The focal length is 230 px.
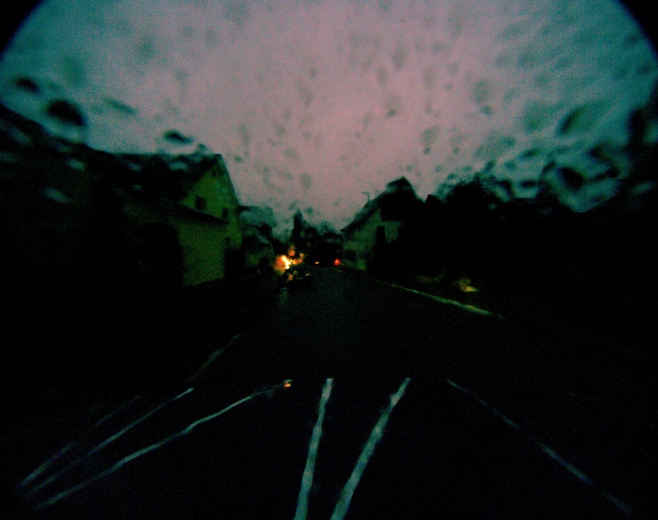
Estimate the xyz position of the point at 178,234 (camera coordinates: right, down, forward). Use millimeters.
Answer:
(-5871, -1076, 8955)

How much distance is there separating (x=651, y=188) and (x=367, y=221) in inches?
729

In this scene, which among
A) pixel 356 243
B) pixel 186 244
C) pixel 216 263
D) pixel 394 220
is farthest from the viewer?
pixel 356 243

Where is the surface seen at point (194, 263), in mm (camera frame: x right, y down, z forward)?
(-5992, 40, 10178)

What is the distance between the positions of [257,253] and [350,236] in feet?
52.9

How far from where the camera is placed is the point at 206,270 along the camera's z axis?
11.3 metres

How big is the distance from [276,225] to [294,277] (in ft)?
68.8

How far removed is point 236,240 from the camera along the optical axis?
1987 centimetres

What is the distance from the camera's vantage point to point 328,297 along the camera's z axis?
35.0 feet

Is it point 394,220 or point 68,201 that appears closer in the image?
point 68,201

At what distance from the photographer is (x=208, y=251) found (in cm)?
1147

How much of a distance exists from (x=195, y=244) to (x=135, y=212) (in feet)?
11.8

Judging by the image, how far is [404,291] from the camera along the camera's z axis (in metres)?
12.0

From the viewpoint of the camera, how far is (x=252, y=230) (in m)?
25.0

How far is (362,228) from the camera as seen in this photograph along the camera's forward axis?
26.9 m

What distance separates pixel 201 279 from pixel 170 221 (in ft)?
11.0

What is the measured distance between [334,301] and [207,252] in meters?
6.87

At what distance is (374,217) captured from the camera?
998 inches

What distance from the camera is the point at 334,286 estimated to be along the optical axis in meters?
14.6

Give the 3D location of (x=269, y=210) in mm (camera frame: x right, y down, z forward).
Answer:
(-9685, -8329, 36721)

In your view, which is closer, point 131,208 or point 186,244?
point 131,208

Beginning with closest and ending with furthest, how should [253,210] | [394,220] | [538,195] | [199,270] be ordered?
[199,270]
[538,195]
[394,220]
[253,210]

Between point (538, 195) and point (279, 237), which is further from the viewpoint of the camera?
point (279, 237)
